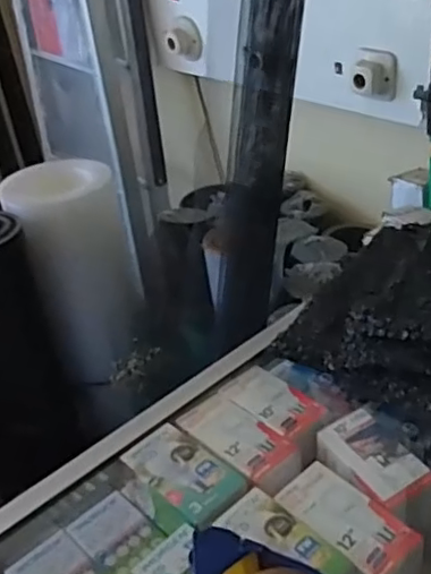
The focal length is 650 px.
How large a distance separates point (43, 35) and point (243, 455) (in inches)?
64.60

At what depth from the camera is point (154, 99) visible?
1.854 meters

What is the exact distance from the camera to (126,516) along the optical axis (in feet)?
2.254

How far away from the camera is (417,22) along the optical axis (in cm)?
110.7

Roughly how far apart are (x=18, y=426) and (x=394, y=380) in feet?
3.701

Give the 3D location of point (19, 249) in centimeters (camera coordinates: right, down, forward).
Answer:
(-40.3, -7.8, 141.2)

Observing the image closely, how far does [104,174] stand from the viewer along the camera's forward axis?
5.086 ft

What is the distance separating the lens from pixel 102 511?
2.308 ft

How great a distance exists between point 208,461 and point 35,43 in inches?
66.24

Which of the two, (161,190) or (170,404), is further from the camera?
(161,190)

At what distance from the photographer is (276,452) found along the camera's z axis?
658 millimetres

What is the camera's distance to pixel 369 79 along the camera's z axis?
1.202m

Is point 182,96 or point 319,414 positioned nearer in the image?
point 319,414

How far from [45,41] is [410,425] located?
165.0 centimetres

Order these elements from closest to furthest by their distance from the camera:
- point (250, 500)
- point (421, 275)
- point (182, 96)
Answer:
point (250, 500)
point (421, 275)
point (182, 96)

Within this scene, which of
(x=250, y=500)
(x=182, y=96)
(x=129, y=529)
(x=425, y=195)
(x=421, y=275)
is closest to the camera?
(x=250, y=500)

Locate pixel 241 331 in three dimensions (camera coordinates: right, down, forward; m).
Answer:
(0.038, 0.063, 0.935)

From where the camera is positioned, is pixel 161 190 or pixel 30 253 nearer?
pixel 30 253

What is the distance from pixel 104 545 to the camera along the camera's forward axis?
0.664 meters

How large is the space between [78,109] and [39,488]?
5.012ft

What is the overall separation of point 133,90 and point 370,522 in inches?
58.30

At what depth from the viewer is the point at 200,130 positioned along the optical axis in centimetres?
188.5

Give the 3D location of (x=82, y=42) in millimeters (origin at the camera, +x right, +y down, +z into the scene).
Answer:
(-345, -642, 1751)
